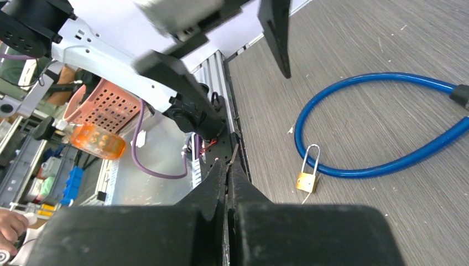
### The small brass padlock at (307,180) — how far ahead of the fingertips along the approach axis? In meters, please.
Around 0.095 meters to go.

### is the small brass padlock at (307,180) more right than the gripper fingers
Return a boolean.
true

